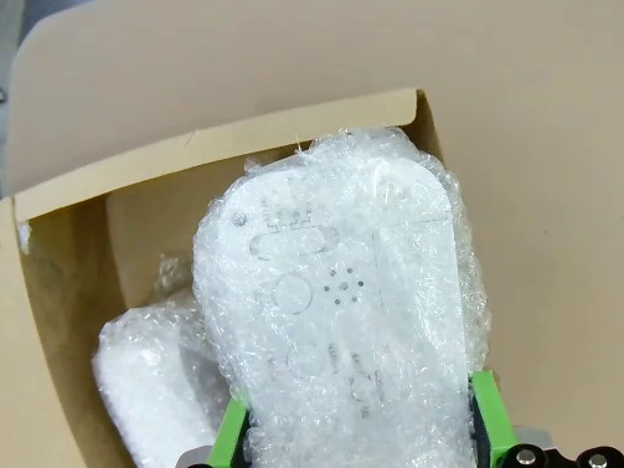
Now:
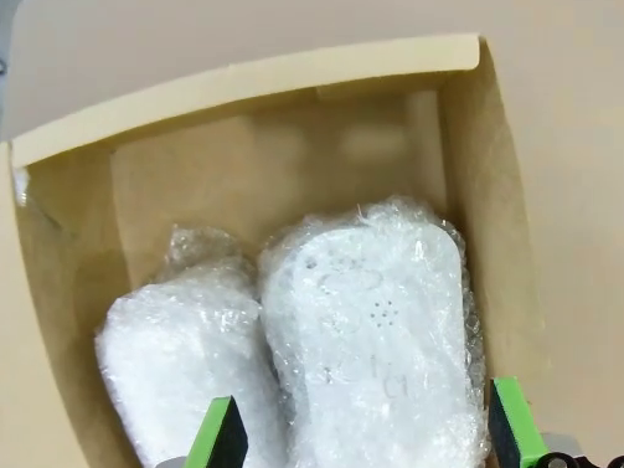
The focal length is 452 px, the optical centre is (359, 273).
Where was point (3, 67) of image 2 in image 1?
[3, 96]
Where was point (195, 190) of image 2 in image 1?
[182, 230]
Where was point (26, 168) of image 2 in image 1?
[28, 221]
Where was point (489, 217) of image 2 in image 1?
hidden
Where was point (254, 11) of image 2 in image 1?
[229, 61]
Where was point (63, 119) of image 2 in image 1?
[58, 178]
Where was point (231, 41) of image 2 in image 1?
[209, 90]
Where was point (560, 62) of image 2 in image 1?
[520, 92]
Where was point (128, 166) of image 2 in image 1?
[121, 209]
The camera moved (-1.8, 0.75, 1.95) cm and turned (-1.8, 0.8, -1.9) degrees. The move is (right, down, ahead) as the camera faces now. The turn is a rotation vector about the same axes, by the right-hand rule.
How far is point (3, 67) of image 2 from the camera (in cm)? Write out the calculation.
In image 1: (3, 96)
Lens distortion: too large to triangulate
Estimated depth ≈ 99.3 cm
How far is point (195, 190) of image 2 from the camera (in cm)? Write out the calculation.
In image 1: (182, 230)
Lens distortion: too large to triangulate
Estimated depth ≈ 22.1 cm
